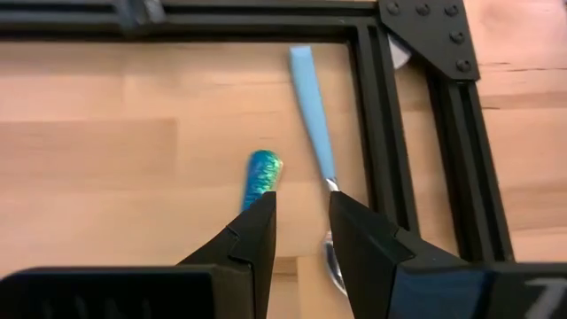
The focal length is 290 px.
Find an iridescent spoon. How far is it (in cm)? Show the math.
Pixel: (261, 177)
Edges: (245, 179), (276, 183)
Span in the image = √((276 - 245)² + (183 - 179)²) = 31 px
Real span ≈ 1.9 cm
Distance from the camera = focal length × real span / span in the image = 290 × 1.9 / 31 = 17.8 cm
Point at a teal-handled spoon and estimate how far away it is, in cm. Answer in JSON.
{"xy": [312, 115], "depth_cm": 19.0}
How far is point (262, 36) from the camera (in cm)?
20.0
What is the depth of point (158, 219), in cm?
17.1
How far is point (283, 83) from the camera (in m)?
0.20
